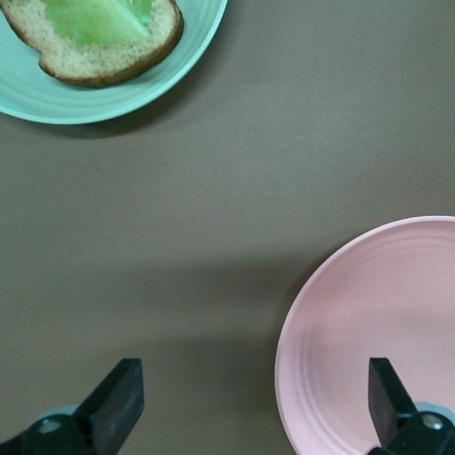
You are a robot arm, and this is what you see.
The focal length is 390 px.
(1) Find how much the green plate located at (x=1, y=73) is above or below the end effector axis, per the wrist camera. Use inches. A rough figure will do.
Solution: You need 6 inches up.
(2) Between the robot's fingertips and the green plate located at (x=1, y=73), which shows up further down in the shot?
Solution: The robot's fingertips are further down in the shot.
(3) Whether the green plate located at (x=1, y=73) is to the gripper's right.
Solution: No
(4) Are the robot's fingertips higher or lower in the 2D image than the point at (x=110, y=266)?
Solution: In the 2D image, the robot's fingertips appear lower than the point at (x=110, y=266).
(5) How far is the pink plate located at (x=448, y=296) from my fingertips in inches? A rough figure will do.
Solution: Around 6 inches, I'd say.
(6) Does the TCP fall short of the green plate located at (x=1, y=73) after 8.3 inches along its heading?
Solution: No
